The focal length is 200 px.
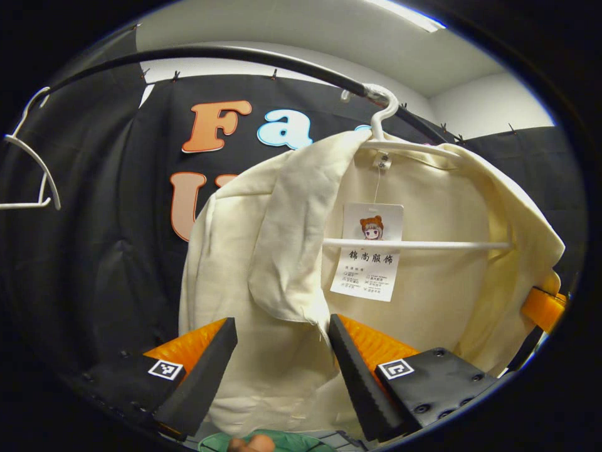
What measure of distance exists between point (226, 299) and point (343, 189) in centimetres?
15.9

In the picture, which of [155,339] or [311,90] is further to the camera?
[311,90]

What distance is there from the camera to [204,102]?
2.318 feet

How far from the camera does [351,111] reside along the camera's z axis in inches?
32.91

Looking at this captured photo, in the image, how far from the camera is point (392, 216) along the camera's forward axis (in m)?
0.151

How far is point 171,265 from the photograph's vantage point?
65.2 cm

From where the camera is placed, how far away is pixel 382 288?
14.3 cm

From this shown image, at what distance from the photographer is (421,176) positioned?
15.2cm

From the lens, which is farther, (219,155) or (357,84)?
(219,155)

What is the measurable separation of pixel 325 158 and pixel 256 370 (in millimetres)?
241

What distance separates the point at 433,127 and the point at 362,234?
1089 mm

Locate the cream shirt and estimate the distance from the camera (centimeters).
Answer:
(427, 257), 14.0 centimeters

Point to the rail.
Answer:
[259,56]

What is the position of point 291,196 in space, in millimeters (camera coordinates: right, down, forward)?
(-8, -28, 162)

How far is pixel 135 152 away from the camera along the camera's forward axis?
1.992ft

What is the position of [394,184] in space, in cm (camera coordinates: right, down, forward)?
(8.3, -4.1, 16.1)

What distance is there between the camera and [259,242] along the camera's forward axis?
168mm

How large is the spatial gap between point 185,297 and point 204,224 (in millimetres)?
114

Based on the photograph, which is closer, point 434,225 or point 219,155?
point 434,225
